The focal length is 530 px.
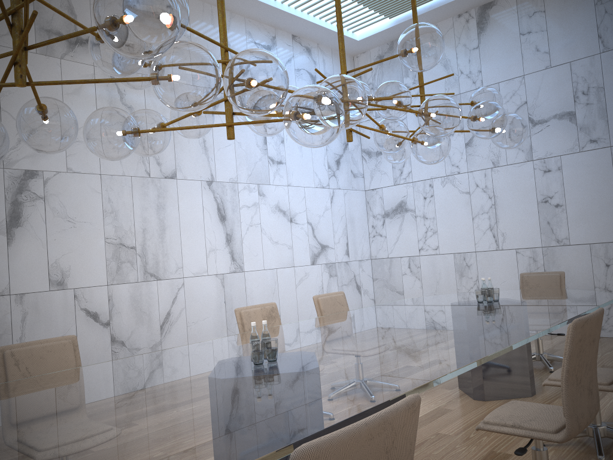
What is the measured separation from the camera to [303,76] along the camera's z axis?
343 inches

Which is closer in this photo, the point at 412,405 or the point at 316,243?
the point at 412,405

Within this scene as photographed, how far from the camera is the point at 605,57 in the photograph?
6.99 m

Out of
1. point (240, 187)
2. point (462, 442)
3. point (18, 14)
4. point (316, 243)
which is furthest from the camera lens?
point (316, 243)

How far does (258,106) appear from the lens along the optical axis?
223 cm

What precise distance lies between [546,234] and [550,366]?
263 centimetres

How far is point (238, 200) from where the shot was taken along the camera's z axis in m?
7.44

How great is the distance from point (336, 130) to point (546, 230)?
6130 millimetres

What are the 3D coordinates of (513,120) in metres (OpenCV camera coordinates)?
(1.57, -0.83, 4.02)

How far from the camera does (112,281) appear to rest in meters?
5.97

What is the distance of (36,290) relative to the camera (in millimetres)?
5377

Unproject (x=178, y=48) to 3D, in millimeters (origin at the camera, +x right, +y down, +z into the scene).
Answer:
(-498, -702, 2057)

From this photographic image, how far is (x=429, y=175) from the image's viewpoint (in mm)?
8770

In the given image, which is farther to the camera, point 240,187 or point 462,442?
point 240,187

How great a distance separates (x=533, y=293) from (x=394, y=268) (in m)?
4.00

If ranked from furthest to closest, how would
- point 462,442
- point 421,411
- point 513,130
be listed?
point 421,411
point 513,130
point 462,442

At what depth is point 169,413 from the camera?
200 centimetres

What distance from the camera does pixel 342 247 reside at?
904 cm

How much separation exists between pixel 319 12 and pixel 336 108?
21.2 feet

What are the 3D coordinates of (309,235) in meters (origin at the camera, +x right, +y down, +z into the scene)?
(0.05, 0.08, 8.46)

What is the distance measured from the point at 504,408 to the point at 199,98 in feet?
7.54

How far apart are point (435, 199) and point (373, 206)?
1236 mm

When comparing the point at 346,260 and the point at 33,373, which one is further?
the point at 346,260
